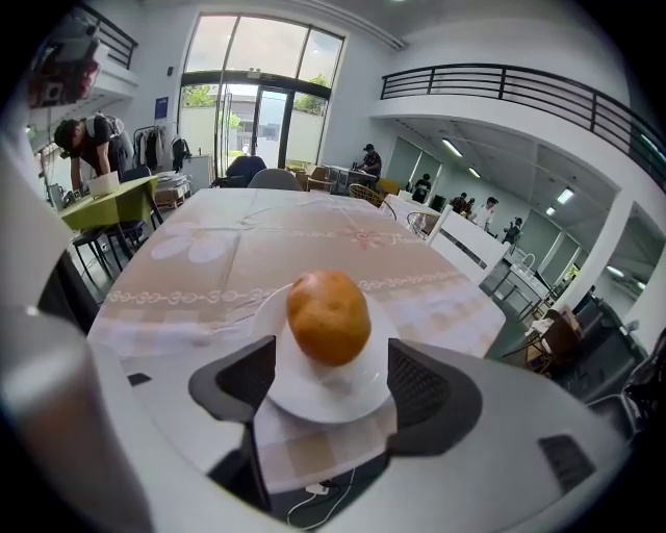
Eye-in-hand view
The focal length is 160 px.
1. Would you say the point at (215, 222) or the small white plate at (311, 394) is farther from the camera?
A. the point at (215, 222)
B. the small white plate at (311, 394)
A
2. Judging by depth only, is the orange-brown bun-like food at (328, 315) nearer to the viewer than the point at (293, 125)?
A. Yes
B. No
A
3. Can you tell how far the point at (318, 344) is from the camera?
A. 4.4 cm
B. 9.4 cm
B
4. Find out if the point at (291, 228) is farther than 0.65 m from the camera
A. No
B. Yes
A
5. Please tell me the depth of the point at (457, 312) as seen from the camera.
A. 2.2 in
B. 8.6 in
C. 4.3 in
B
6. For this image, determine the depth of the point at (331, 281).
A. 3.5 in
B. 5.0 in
B
